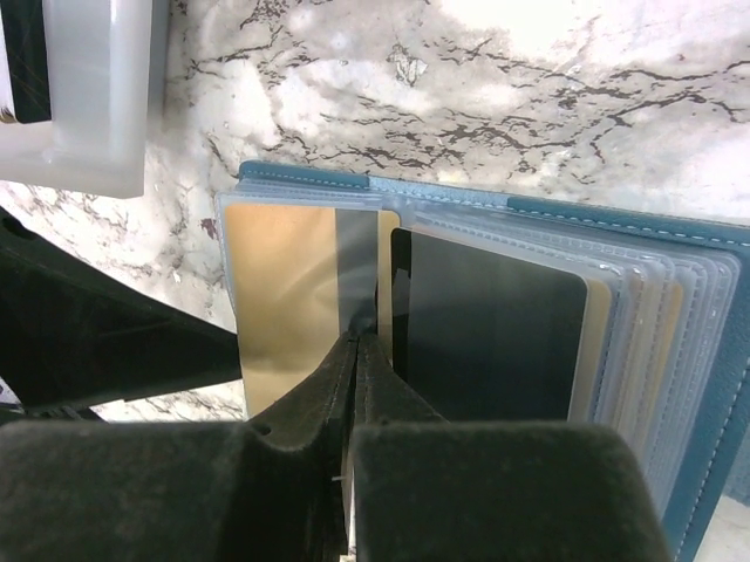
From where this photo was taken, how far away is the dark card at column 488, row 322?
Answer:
About 10.4 centimeters from the camera.
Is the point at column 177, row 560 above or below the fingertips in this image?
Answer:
In the image, the point at column 177, row 560 is below the fingertips.
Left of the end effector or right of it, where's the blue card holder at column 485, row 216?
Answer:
Pretty sure it's right.
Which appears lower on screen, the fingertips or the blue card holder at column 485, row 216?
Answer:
In the photo, the fingertips appear lower than the blue card holder at column 485, row 216.
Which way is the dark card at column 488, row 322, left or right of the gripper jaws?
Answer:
Right, I think.
